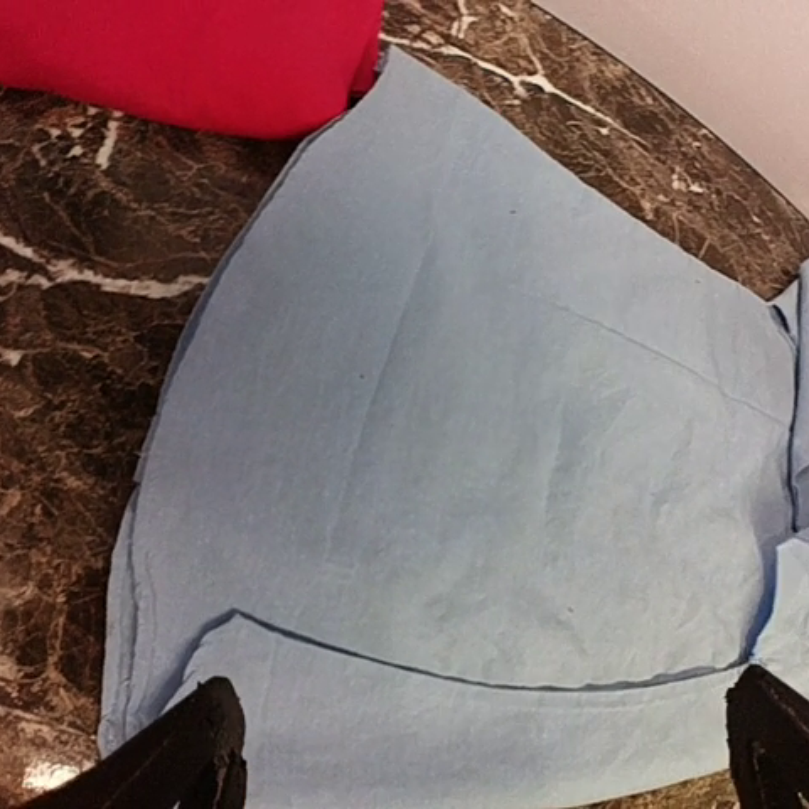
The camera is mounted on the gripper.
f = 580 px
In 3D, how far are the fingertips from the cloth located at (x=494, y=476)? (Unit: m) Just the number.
0.177
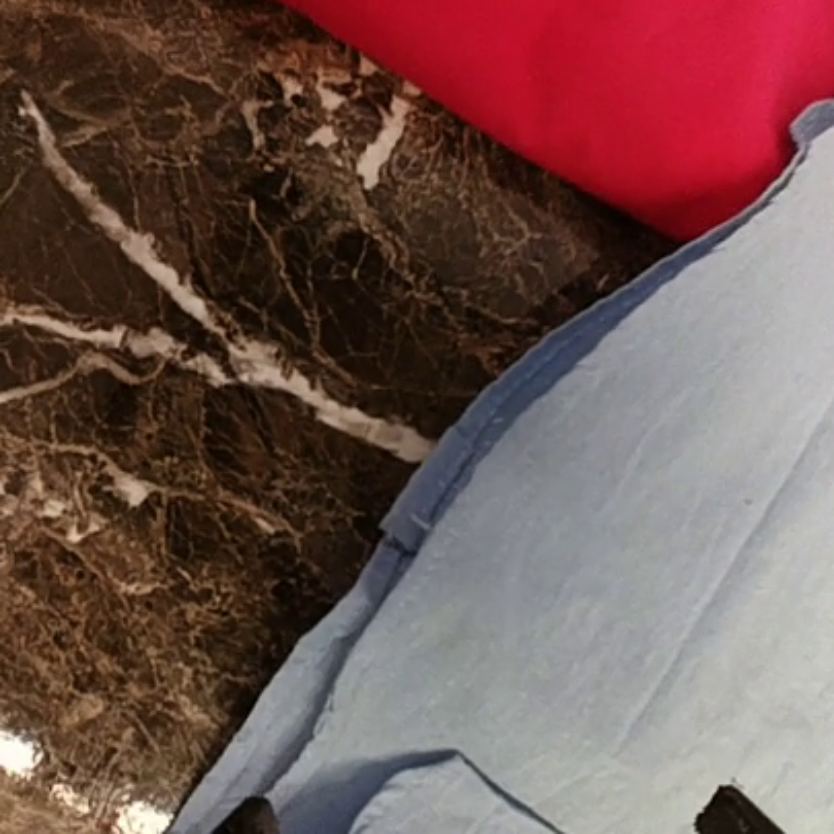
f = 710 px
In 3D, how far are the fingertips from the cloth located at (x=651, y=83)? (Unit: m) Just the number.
0.164
